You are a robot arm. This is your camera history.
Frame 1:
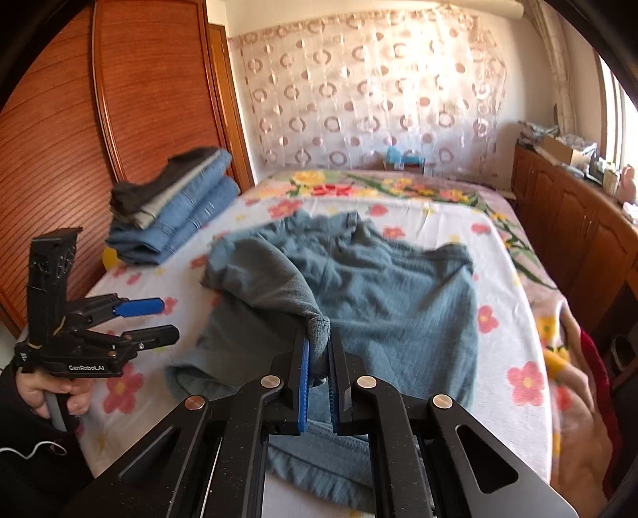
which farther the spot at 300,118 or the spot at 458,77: The spot at 300,118.
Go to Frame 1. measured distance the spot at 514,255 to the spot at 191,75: 176.0 cm.
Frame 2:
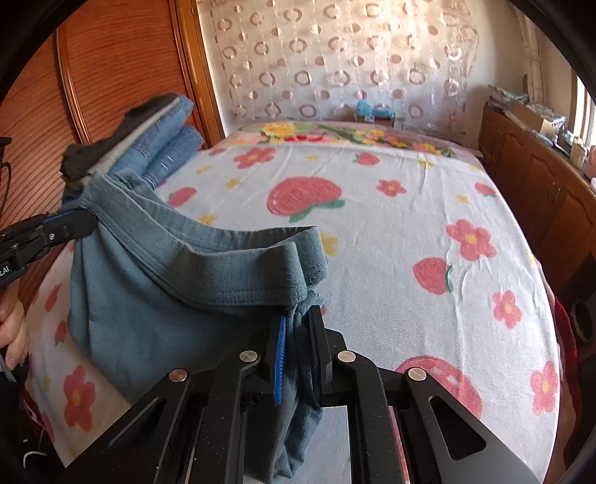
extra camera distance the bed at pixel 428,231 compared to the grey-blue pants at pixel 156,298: 7.0 cm.
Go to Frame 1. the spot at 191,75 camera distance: 98.9 cm.
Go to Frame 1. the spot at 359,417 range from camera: 7.8 cm.
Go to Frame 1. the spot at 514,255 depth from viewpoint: 72.7 cm.
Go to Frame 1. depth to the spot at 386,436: 6.3 cm.
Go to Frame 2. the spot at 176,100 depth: 31.9 cm.
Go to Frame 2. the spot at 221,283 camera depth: 11.5 cm.
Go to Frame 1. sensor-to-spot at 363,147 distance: 229.9 cm.
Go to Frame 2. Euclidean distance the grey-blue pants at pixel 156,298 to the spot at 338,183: 22.2 cm.
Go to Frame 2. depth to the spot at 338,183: 26.0 cm.
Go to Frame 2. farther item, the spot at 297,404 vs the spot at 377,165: The spot at 377,165.
